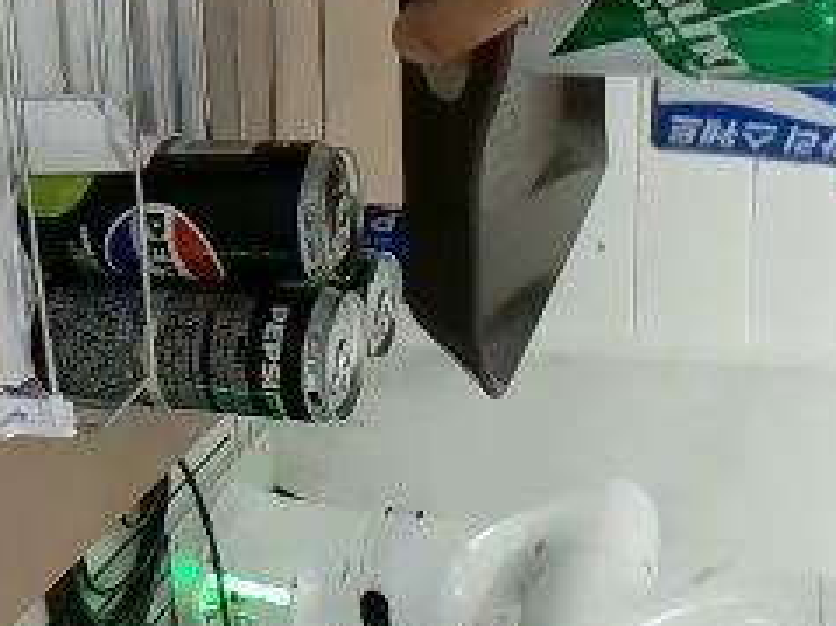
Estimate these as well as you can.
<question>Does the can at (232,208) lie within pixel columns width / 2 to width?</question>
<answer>no</answer>
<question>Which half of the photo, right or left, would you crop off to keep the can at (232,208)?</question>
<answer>right</answer>
